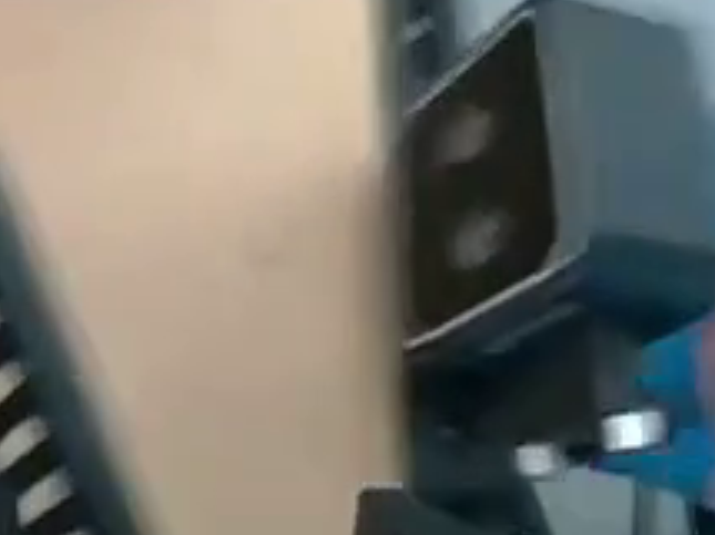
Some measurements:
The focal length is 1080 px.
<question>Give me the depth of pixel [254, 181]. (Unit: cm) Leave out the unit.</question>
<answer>19.8</answer>
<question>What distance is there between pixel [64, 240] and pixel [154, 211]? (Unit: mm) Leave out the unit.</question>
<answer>17</answer>
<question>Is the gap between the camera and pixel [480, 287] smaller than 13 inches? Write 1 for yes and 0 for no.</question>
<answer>1</answer>
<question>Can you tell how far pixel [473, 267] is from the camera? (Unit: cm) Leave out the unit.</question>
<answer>17.9</answer>
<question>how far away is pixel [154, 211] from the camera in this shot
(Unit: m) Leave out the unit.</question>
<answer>0.196</answer>
